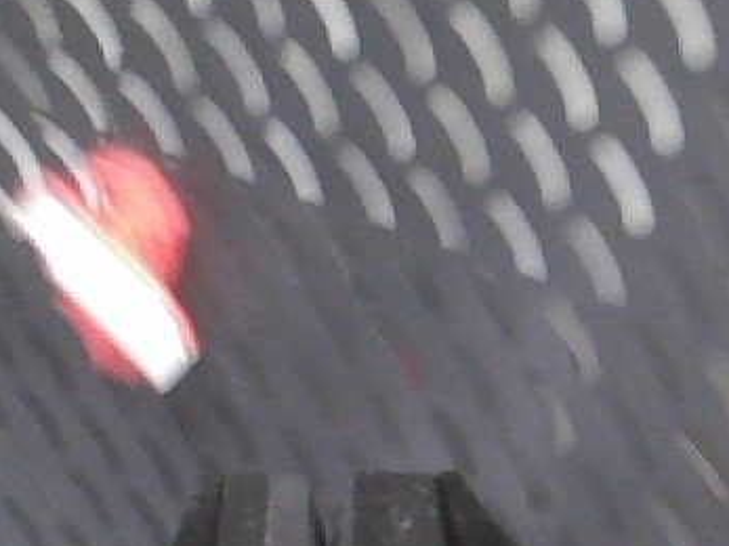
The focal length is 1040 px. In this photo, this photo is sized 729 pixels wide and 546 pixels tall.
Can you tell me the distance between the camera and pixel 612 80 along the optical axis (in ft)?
0.642

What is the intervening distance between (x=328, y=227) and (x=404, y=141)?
0.025 metres

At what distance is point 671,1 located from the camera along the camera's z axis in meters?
0.189

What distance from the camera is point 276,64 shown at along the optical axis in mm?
213

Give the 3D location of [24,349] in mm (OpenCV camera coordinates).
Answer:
(-84, 19, 254)

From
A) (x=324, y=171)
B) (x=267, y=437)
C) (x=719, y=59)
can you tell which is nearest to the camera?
(x=719, y=59)

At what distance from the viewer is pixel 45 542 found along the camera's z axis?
0.272 metres

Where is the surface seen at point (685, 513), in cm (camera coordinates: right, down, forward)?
(6.6, 5.0, 21.7)

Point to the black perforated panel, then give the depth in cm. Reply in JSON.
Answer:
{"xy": [606, 118], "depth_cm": 19.8}

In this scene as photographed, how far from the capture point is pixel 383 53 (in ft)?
0.677

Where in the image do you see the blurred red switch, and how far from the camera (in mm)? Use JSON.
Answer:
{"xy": [112, 276], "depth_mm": 227}

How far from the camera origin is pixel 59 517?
0.268m

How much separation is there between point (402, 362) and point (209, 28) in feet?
0.268

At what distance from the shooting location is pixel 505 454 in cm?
22.5

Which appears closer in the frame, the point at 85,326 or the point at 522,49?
the point at 522,49

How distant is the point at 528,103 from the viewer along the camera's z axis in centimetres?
20.1

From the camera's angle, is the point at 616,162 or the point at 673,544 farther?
the point at 673,544

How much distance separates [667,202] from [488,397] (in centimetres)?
5.5

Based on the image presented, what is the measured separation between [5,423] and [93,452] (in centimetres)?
2.5
